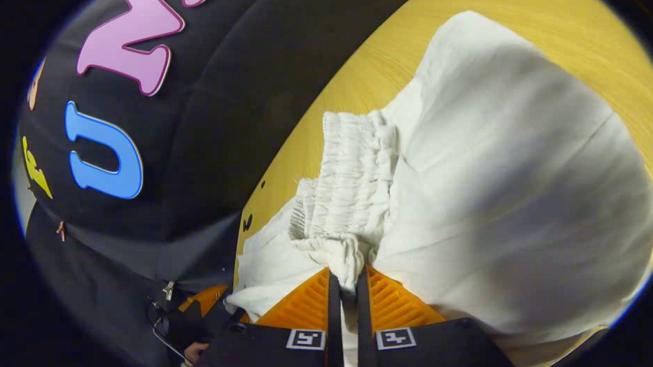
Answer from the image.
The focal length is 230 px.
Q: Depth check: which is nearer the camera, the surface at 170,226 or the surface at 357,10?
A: The surface at 357,10.
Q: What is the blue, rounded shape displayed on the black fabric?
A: It is a large letter U.
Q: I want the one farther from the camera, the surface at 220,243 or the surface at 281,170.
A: The surface at 220,243.
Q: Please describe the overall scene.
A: A gripper with orange, ridged fingers holds a white cloth item with a gathered section above a yellowish, wood-like surface. To the left, a black fabric displays large, colorful letters. Part of another orange and black device is visible near the lower left.
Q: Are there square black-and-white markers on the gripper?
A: Yes, a square black-and-white marker is visible on each side of the gripper.
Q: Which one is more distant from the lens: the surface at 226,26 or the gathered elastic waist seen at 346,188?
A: The surface at 226,26.
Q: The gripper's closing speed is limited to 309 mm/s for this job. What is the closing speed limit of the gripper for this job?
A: 309 mm/s
